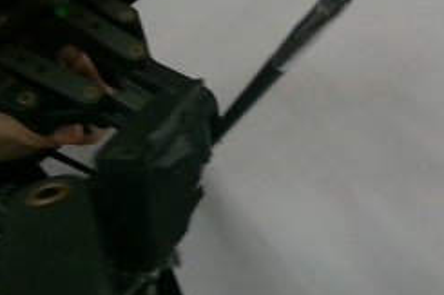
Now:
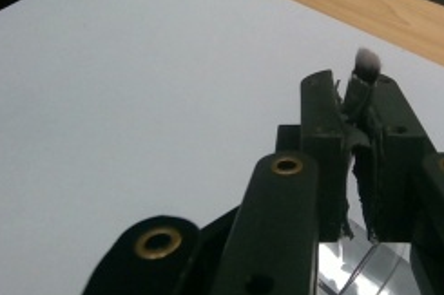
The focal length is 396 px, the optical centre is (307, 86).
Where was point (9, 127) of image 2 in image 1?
out of view
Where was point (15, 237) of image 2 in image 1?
[354, 31]
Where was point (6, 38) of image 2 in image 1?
out of view
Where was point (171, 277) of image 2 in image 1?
on the gripper
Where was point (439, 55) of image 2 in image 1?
out of view
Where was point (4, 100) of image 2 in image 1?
out of view
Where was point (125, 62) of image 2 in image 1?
out of view
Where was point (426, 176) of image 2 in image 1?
on the gripper
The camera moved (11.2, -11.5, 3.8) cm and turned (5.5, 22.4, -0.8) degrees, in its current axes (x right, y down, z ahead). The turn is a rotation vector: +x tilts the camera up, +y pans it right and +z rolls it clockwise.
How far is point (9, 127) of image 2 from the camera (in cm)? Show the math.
Same point in image 1: out of view, so can't triangulate
Depth ~ 32.4 cm
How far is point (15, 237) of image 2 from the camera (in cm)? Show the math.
Same point in image 1: (354, 31)
Lens distortion: small
With the camera's turn undone = (354, 31) rotated by (-5.5, -22.4, 0.8) degrees = (197, 68)
Parallax in x = 197 - 15 = 182 px
Pixels from centre = 197 - 307 = -110 px
Depth = (focal length * move right - pixels from centre * move ahead) / parallax = (396 * 11.2 - (-110) * 3.8) / 182 = (4435.2 - (-418)) / 182 = 4853.2 / 182 = 26.7 cm
